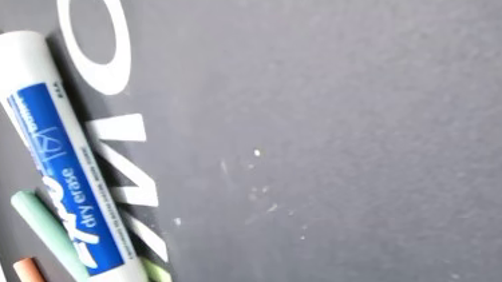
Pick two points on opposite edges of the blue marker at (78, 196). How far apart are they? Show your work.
Physical span ≈ 1.7 cm
Endpoints: (55, 208), (105, 183)
Span in the image = √((105 − 55)² + (208 − 183)²) = 56 px
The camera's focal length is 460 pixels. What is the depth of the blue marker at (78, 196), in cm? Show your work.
Distance = focal length × physical span ÷ span in the image = 460 × 1.7 ÷ 56 = 14.0 cm
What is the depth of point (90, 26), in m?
0.136
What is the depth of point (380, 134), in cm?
8.4
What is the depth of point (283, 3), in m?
0.088
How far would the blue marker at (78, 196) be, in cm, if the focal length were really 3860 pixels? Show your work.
Distance = focal length × physical span ÷ span in the image = 3860 × 1.7 ÷ 56 = 117.2 cm
